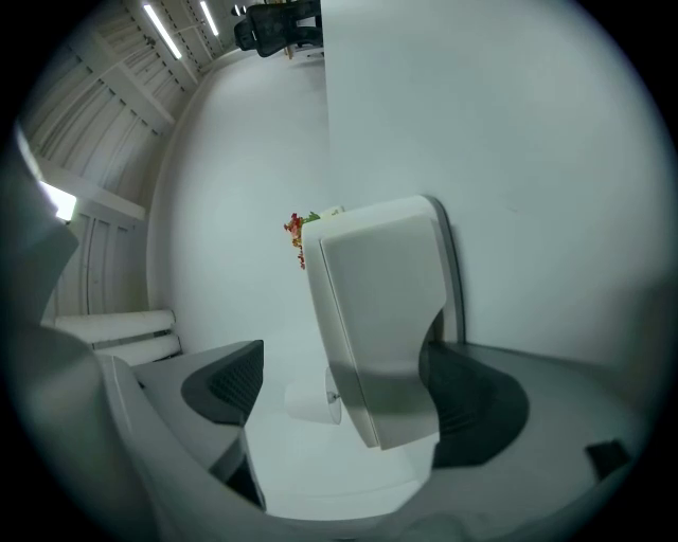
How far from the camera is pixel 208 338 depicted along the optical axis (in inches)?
38.98

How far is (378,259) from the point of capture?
0.257 feet

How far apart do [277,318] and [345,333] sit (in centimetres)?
105.9

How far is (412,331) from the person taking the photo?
0.082 meters

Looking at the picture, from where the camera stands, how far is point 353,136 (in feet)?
0.620

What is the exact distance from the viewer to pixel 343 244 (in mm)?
78

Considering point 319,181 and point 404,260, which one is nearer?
point 404,260

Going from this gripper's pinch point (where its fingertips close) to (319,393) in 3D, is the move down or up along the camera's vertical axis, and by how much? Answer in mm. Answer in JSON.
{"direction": "down", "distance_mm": 360}

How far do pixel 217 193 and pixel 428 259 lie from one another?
5.312 ft

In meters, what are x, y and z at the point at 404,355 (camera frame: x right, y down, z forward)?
(0.039, 0.054, 0.087)

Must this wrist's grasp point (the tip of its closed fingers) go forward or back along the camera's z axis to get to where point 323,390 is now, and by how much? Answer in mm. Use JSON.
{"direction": "forward", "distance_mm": 338}

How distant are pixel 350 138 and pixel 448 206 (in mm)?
214

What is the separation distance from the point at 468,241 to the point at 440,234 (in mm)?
16

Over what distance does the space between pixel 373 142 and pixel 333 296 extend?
165 millimetres

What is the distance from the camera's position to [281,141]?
112.3 centimetres

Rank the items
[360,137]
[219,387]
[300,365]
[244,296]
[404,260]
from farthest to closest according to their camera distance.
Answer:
1. [244,296]
2. [300,365]
3. [360,137]
4. [404,260]
5. [219,387]

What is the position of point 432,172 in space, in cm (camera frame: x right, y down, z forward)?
(5.6, -5.8, 8.0)

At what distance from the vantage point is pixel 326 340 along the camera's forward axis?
83 mm

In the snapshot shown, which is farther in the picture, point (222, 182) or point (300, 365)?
point (222, 182)

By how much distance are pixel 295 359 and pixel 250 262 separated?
2.345 feet

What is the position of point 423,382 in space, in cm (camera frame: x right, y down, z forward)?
(5.7, 7.8, 8.8)

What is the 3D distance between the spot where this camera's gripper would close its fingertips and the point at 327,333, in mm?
29

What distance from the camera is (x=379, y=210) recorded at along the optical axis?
8.1 centimetres

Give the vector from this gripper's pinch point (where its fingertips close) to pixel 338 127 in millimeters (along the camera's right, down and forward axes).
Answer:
(4, -317, 136)

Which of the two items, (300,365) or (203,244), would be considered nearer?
(300,365)

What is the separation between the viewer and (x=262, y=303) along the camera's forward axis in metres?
1.015

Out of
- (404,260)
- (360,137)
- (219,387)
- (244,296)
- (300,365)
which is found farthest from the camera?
(244,296)
